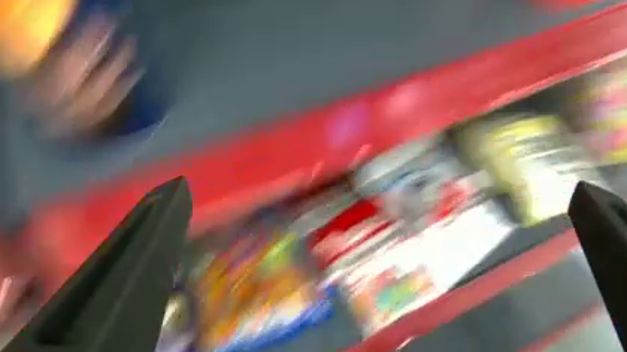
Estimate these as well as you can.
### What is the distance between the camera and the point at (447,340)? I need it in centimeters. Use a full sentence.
Seen from the camera, the point at (447,340) lies at a depth of 100.7 cm.

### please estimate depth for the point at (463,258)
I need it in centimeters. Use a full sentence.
The distance between the lens and the point at (463,258) is 66.6 cm.

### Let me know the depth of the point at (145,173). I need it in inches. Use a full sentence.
Measured from the camera, the point at (145,173) is 10.1 in away.

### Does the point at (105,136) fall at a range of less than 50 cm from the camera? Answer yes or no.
yes

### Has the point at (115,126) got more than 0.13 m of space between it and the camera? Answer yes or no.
yes

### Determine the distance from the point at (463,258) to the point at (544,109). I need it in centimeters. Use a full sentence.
The straight-line distance between the point at (463,258) and the point at (544,109) is 36.3 cm.

